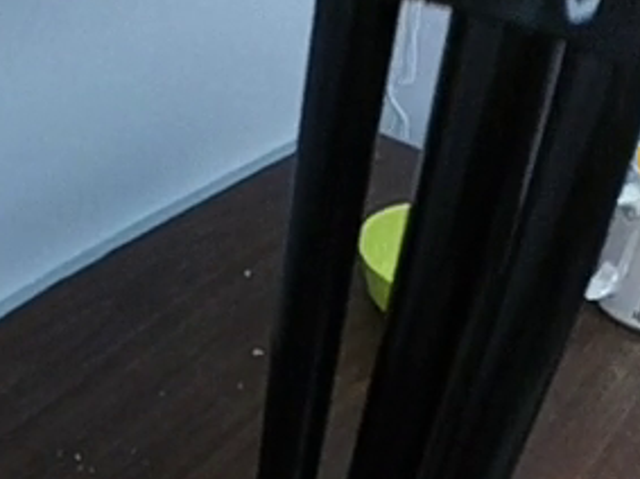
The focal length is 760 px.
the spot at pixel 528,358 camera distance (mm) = 107
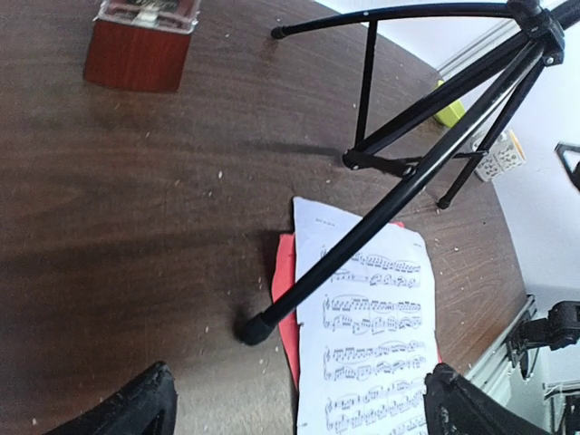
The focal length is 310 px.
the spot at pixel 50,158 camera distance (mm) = 171
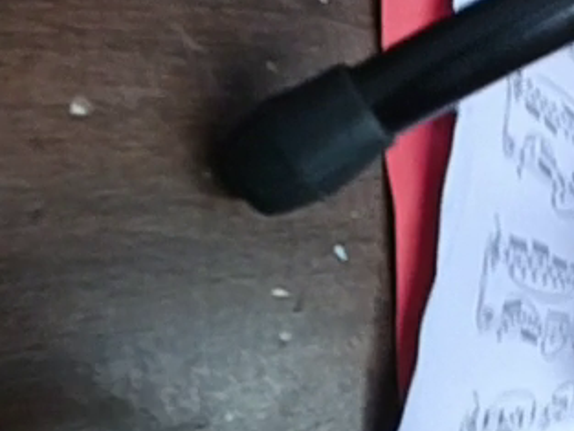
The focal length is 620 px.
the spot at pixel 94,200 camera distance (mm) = 90
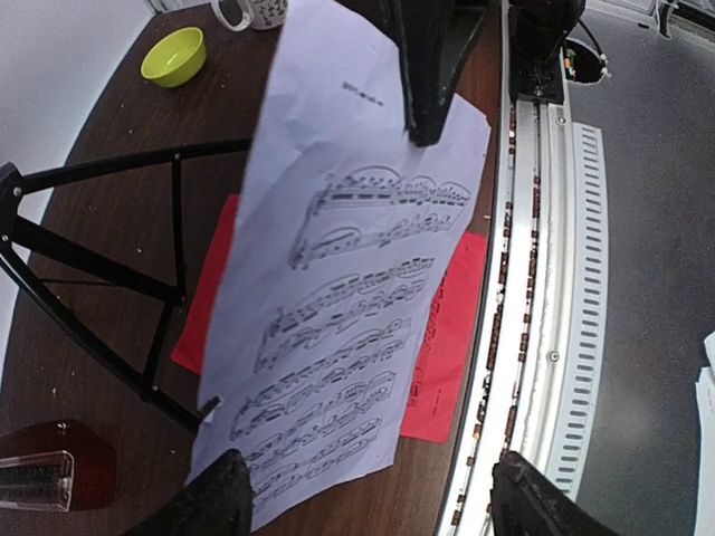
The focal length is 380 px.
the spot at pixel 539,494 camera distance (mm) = 67
